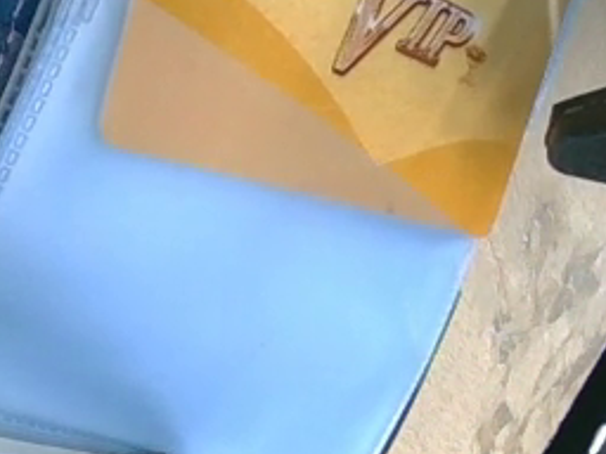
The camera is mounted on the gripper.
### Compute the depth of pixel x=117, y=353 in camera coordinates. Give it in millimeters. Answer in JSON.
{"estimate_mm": 134}

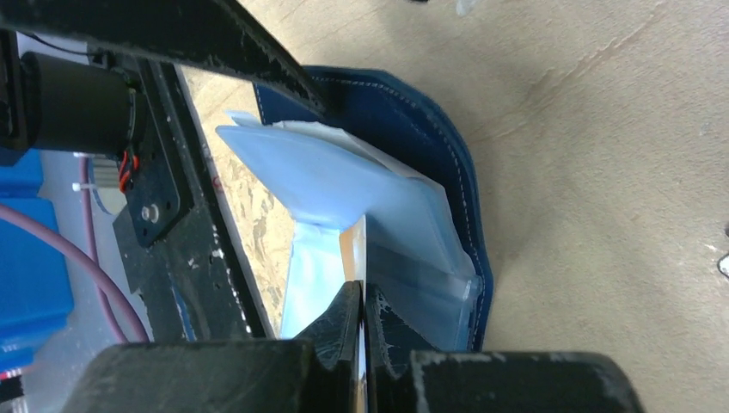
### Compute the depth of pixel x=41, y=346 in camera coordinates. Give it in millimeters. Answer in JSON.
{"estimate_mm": 466}

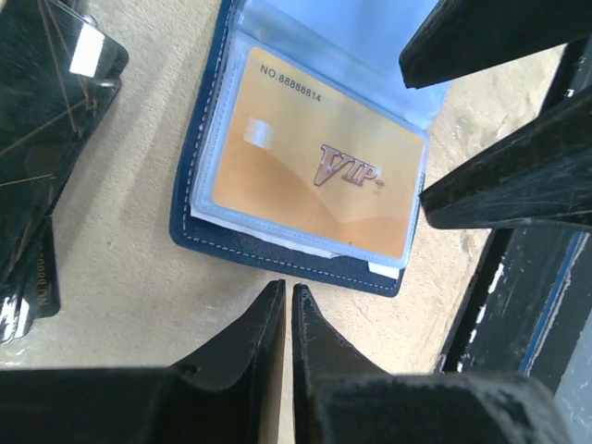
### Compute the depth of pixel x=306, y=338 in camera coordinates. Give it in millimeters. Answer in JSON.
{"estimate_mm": 90}

